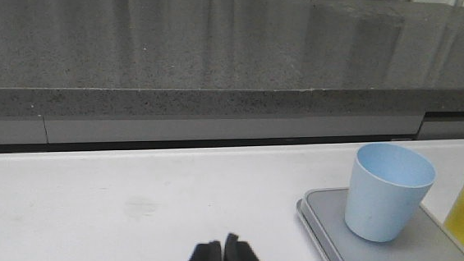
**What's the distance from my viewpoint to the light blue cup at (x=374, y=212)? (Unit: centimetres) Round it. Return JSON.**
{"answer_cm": 39}

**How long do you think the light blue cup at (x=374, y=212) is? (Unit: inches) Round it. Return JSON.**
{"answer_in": 4}

